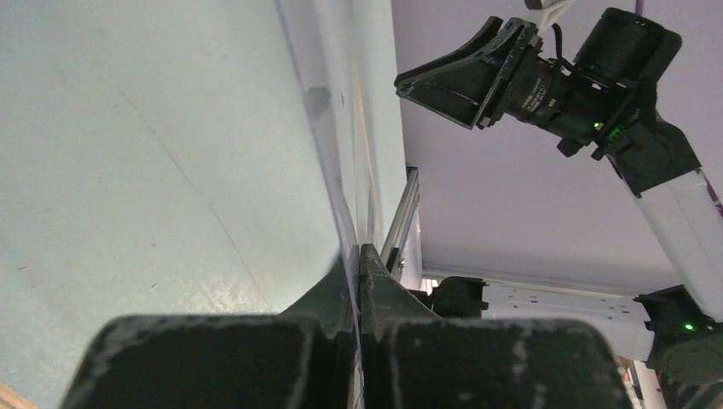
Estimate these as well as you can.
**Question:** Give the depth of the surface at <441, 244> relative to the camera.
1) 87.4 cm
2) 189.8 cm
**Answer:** 1) 87.4 cm

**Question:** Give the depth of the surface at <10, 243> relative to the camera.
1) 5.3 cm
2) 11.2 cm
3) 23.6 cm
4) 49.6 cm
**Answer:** 2) 11.2 cm

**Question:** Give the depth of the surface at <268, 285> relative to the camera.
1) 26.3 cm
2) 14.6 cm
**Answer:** 1) 26.3 cm

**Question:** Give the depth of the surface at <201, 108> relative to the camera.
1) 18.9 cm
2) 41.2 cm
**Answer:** 1) 18.9 cm

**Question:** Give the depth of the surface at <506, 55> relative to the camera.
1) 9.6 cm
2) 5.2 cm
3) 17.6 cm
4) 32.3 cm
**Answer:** 4) 32.3 cm

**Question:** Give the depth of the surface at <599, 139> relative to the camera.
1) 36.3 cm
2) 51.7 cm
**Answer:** 1) 36.3 cm

